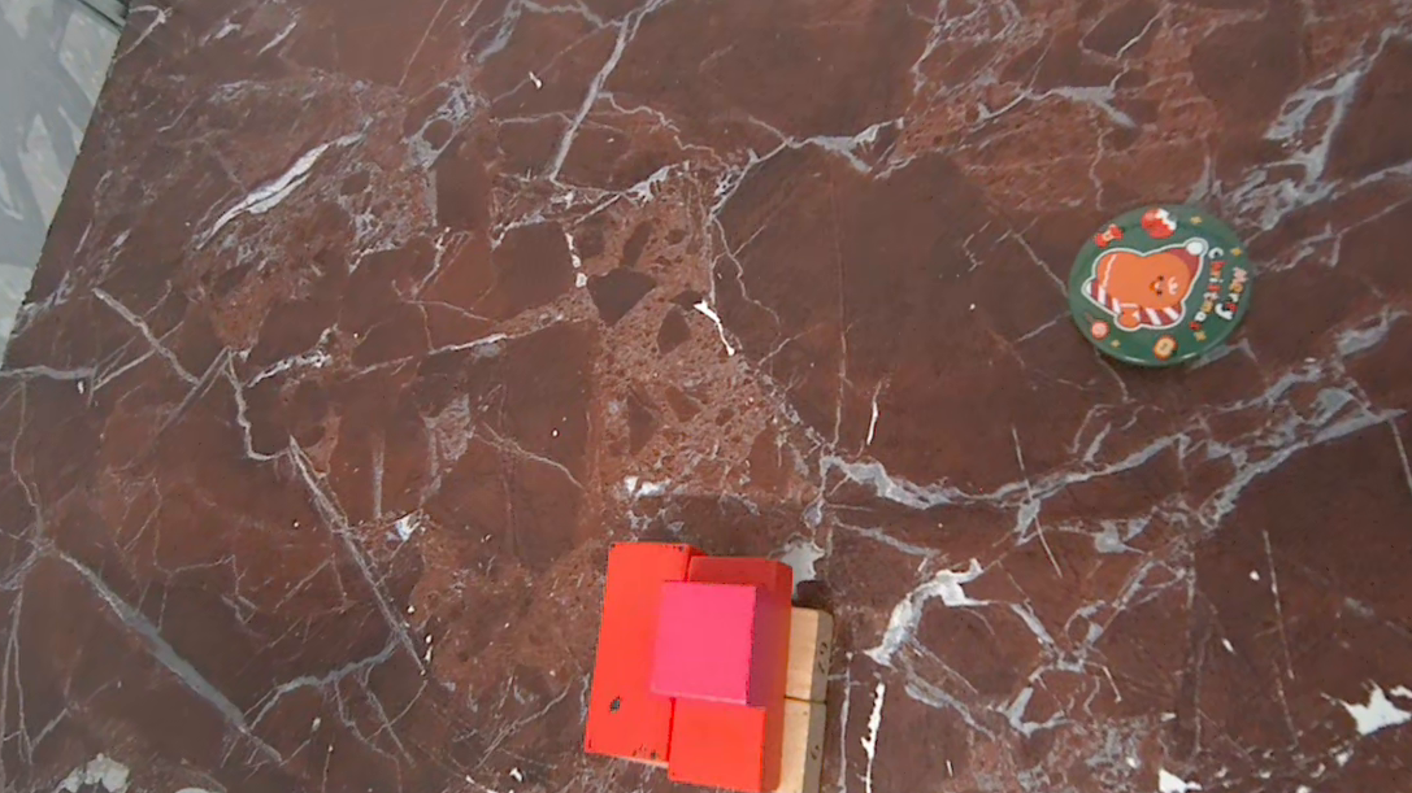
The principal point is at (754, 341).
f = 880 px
how far is the round green badge from the camera along each axis (x right, y down, z forward)? give three numbers in cm.

(12.7, -2.4, 26.0)

